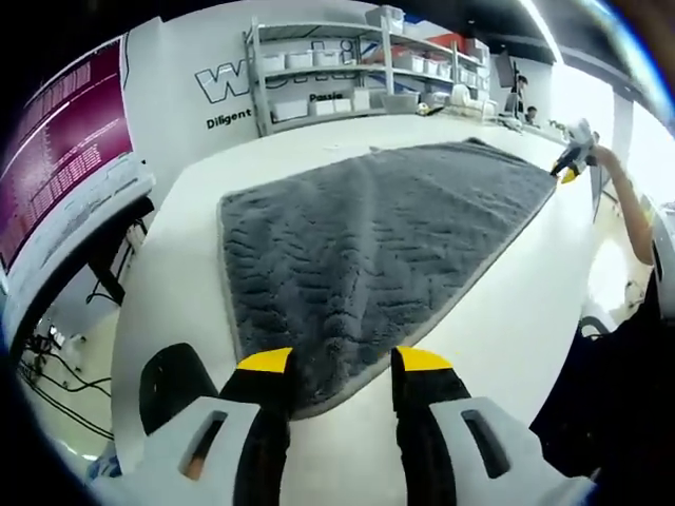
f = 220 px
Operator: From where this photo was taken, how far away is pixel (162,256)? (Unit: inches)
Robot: Around 9.3 inches.
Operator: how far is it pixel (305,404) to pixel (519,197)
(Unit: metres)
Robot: Around 0.377 metres.
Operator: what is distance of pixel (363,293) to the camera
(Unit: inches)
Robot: Around 6.3 inches.
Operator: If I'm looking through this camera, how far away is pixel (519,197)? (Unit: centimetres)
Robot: Around 26.0 centimetres.
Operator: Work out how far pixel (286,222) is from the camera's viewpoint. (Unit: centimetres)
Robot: Around 24.1 centimetres.
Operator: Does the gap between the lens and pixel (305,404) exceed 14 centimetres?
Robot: No.
